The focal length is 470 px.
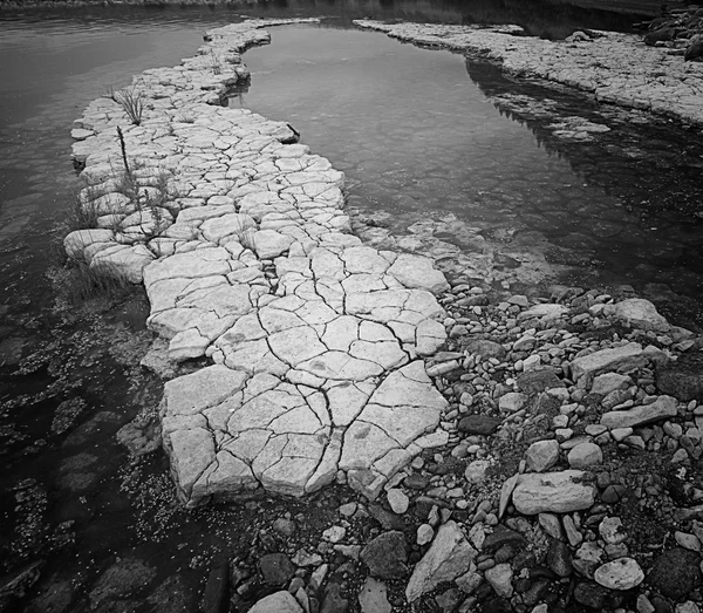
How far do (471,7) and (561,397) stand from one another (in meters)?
23.7

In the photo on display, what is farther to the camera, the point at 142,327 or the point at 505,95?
the point at 505,95

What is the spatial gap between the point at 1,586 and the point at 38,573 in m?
0.14

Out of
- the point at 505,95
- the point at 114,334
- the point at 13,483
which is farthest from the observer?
the point at 505,95

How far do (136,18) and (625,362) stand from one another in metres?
25.0

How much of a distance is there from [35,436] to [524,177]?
5.62m

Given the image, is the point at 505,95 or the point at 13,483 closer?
the point at 13,483

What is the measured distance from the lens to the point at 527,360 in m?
2.88

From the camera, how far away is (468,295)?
3.71 metres

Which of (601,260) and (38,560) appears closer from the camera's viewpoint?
(38,560)

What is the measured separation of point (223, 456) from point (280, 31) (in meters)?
18.6

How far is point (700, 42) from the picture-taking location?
10570 mm

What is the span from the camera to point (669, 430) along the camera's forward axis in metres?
2.20

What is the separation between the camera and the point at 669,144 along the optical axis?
6.63 m

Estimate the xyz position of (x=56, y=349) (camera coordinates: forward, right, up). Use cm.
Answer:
(342, -216, -32)

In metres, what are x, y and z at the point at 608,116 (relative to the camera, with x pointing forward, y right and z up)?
(7.86, 4.32, 3.19)

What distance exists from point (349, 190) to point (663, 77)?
7647 mm

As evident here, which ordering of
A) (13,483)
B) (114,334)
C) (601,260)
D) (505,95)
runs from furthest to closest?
(505,95) > (601,260) > (114,334) > (13,483)

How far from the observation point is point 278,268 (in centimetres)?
403

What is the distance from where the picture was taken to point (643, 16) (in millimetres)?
17766

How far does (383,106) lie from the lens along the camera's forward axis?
8.66 meters

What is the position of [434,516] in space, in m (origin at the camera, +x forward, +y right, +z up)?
(2.16, 0.38, -0.97)

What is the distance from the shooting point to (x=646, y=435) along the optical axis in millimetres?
2205
